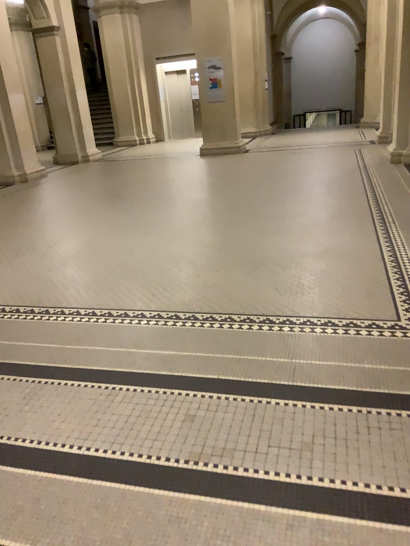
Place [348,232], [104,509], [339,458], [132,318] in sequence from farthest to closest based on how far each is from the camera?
[348,232]
[132,318]
[339,458]
[104,509]

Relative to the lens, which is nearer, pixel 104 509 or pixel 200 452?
pixel 104 509

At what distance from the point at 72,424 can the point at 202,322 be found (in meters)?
1.09

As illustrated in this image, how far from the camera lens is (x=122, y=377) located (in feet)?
8.00

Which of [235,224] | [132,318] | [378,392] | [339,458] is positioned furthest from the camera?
[235,224]

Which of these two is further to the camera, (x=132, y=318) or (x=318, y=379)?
(x=132, y=318)

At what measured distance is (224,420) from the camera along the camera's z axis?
2029 mm

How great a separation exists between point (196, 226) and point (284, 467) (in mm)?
3484

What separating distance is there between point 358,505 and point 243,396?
724 millimetres

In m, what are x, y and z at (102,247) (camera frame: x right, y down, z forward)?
(-1.03, -0.20, 4.58)

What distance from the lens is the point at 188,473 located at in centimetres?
176

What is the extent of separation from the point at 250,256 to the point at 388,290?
1.27 m

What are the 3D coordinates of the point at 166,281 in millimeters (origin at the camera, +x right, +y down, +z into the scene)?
(-300, 116, 3625)

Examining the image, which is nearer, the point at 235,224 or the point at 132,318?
the point at 132,318

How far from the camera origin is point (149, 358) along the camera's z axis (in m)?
2.59

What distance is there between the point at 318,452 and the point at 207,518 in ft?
1.72

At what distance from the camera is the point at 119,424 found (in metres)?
2.07

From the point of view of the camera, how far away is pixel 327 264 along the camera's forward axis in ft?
11.9

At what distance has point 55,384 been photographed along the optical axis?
8.03ft

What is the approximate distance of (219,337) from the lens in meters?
2.74

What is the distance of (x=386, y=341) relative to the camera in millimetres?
2496

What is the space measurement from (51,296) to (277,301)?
1761mm

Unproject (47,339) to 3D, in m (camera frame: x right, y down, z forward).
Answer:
(-1.01, 0.47, 2.92)
